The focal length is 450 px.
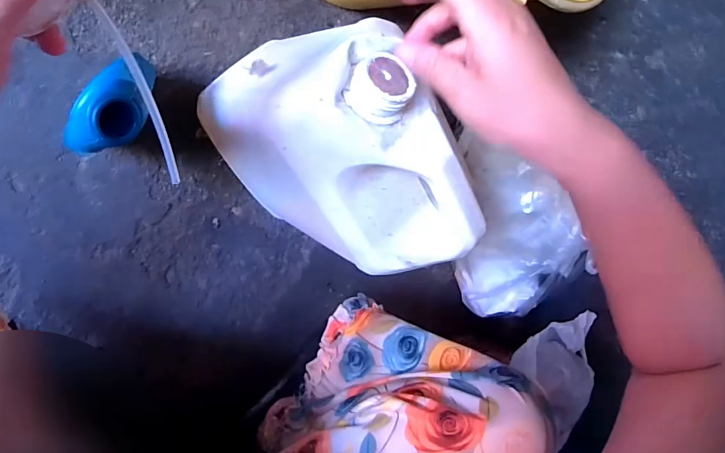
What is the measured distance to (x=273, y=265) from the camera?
0.539m

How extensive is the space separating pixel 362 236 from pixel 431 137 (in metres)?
0.089

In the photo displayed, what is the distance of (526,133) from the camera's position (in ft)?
0.652

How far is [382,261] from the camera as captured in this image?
336 mm

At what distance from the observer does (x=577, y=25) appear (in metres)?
0.598

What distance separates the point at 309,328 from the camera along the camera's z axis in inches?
22.89

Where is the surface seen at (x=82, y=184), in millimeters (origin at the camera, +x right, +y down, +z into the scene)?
(-278, -38, 385)

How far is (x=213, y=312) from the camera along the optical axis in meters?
0.505

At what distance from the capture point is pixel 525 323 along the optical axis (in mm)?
759

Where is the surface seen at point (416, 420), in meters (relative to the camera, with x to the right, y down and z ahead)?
(0.043, 0.140, 0.302)

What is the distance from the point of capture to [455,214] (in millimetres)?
296

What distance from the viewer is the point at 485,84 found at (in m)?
0.196

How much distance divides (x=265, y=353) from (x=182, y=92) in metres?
0.339

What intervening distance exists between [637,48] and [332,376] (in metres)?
0.605

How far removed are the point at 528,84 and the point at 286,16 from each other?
0.359 meters

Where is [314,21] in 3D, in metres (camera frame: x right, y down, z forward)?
(-0.050, -0.239, 0.484)

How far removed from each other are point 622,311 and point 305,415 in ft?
1.171
